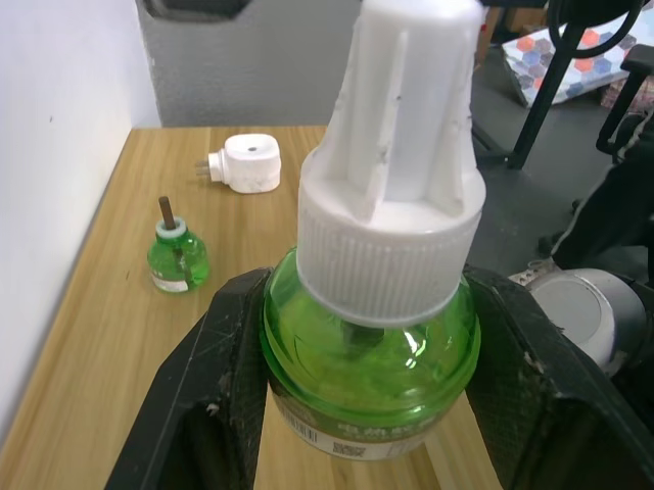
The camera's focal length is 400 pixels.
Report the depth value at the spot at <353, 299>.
0.061 meters
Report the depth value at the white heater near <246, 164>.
0.379 meters
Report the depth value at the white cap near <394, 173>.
0.057 meters
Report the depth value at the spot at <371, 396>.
0.067 meters
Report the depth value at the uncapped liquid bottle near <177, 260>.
0.280 meters
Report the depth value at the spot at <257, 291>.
0.076 meters
